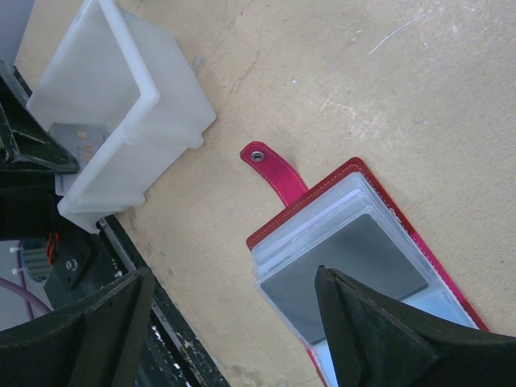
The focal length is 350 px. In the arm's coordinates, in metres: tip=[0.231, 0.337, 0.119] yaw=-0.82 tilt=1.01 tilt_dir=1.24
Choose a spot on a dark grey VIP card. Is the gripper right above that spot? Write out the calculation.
Dark grey VIP card: at (357, 250)
Spot straight below the gripper: (329, 265)
Gap right in the picture ≈ 0.027 m
Gap up in the picture ≈ 0.012 m
Picture right, in the arm's axes = (cos(yaw), sin(yaw)) = (cos(-0.82), sin(-0.82)) = (0.682, -0.731)
Picture up, in the arm's axes = (-sin(yaw), cos(yaw)) = (0.731, 0.682)
Move = gap right × picture right + gap up × picture up = 0.027 × (0.682, -0.731) + 0.012 × (0.731, 0.682) = (0.027, -0.012) m
Goal = tip + move = (0.231, 0.337) + (0.027, -0.012) = (0.258, 0.325) m
Distance to move = √(0.027² + (-0.012)²) = 0.030 m
Lined up (within 0.02 m)? 0.030 ≥ 0.02, so no
